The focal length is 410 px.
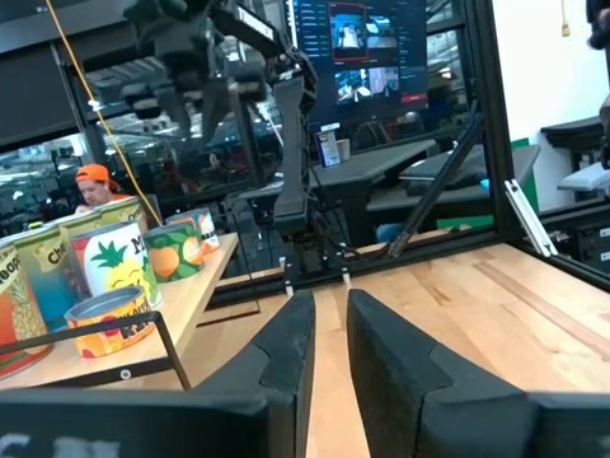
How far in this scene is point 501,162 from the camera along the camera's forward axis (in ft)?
2.375

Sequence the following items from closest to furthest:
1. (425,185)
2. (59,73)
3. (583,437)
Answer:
(583,437)
(425,185)
(59,73)

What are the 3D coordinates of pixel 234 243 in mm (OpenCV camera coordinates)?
(-107, 22, 619)

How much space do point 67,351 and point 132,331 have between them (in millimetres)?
69

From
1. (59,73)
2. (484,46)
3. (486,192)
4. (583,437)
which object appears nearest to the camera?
(583,437)

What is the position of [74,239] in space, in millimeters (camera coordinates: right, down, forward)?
(-214, 10, 371)

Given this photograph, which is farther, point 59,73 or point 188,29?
point 59,73

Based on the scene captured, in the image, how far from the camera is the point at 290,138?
75.8 centimetres

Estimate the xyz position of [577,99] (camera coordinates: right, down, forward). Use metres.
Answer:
(1.762, -0.834, 2.713)

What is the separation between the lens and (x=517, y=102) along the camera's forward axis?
2.771 meters

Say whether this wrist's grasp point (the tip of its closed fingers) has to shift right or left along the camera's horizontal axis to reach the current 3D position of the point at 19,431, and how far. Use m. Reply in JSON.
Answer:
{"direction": "left", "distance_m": 0.031}

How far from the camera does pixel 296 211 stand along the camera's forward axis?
0.720 metres

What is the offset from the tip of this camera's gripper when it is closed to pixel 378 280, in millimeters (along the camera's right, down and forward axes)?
(122, 71, 622)

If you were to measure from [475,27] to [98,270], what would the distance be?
0.674 m

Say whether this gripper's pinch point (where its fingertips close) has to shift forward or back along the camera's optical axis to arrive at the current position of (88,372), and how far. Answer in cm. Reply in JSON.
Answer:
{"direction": "forward", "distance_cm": 17.8}

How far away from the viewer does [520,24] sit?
267.1cm

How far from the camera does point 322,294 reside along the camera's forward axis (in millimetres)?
724

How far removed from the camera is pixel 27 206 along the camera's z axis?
112.37 inches

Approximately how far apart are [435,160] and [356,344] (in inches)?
46.02

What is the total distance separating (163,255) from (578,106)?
3085mm

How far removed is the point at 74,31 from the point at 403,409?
10.413 feet

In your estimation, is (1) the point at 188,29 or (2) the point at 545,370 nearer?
(2) the point at 545,370

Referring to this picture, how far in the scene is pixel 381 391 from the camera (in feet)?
0.249

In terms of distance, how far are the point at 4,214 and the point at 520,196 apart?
129.92 inches

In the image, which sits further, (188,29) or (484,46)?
(484,46)

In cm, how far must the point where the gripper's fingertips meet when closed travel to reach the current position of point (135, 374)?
23.3

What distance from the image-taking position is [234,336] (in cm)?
63.7
